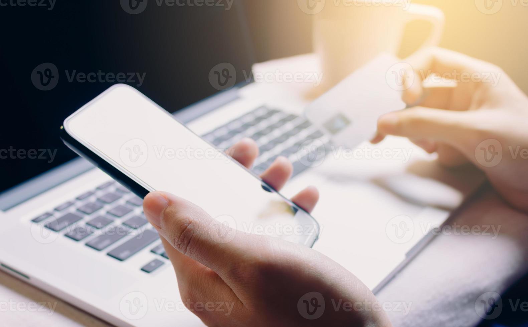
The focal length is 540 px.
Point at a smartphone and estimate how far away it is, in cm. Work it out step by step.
Location: (179, 164)
Edges: (75, 111), (316, 238)
Apparent size = sqrt((316 - 75)^2 + (238 - 111)^2) = 272 px
Actual size ≈ 14.2 cm
Distance from the camera = focal length * actual size / apparent size = 540 * 14.2 / 272 = 28.2 cm
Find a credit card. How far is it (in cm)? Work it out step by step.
Location: (359, 101)
Edges: (325, 130), (400, 60)
Apparent size = sqrt((400 - 325)^2 + (130 - 60)^2) = 103 px
Actual size ≈ 7.2 cm
Distance from the camera = focal length * actual size / apparent size = 540 * 7.2 / 103 = 37.7 cm
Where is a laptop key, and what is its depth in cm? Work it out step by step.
Location: (134, 245)
Edges: (112, 257), (157, 232)
Apparent size = sqrt((157 - 112)^2 + (257 - 232)^2) = 51 px
Actual size ≈ 2.7 cm
Distance from the camera = focal length * actual size / apparent size = 540 * 2.7 / 51 = 28.6 cm
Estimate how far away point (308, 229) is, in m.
0.288
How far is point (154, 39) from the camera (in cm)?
37.5
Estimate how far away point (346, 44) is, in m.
0.417
